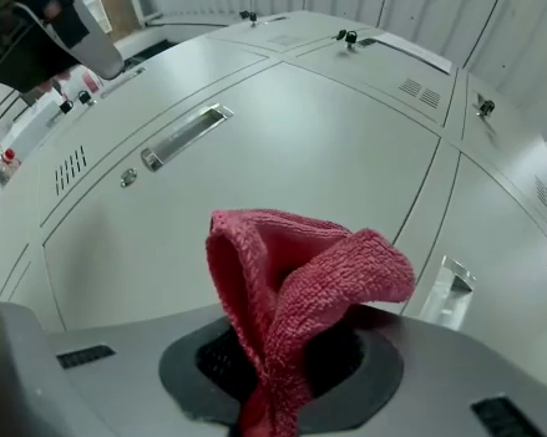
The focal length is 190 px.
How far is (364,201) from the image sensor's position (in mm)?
143

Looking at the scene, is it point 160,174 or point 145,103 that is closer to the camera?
point 160,174

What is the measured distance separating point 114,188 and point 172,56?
1.133 ft

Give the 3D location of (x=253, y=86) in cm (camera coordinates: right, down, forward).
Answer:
(-2.9, -17.4, 21.7)

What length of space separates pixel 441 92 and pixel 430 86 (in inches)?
0.92

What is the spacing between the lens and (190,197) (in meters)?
0.153

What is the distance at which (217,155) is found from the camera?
0.557 feet

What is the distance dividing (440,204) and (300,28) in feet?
1.710

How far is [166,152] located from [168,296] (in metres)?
0.139

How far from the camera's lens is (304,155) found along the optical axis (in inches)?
6.49

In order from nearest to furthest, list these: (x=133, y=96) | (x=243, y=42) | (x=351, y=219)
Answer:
(x=351, y=219) < (x=133, y=96) < (x=243, y=42)

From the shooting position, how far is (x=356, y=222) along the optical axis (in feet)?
0.449

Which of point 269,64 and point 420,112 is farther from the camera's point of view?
point 269,64

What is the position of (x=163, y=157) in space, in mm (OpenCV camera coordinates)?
(-113, -60, 174)

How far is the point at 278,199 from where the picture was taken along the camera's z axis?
148 mm

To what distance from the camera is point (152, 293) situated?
0.124 meters

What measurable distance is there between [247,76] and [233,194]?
20.0 cm

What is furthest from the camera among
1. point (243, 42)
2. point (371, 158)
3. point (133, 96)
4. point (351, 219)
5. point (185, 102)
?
point (243, 42)

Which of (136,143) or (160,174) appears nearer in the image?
(160,174)

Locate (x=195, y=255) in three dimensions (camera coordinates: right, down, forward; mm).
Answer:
(-58, 28, 134)

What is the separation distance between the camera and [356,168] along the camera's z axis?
0.156 metres

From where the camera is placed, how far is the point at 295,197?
148 mm

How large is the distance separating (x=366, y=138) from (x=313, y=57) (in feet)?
0.691
